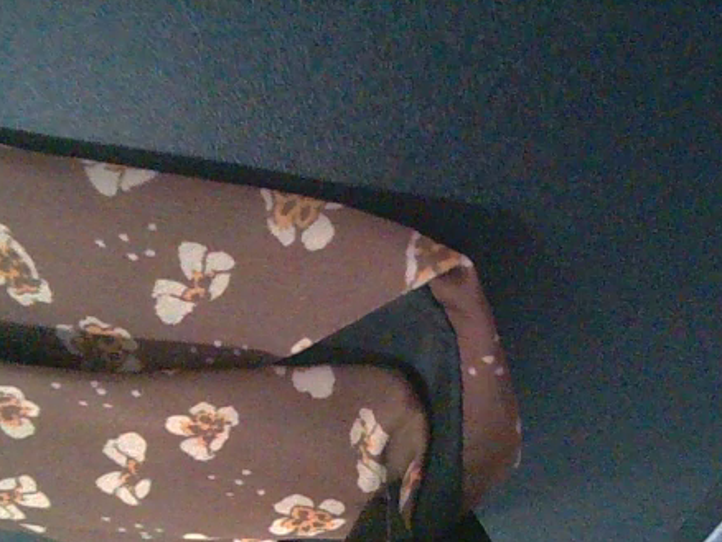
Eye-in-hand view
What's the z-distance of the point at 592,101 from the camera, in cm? 7.9
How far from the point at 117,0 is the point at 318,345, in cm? 4.8
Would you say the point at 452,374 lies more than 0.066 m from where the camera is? Yes.
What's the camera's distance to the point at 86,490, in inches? 3.9
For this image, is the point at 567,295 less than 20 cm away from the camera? Yes.
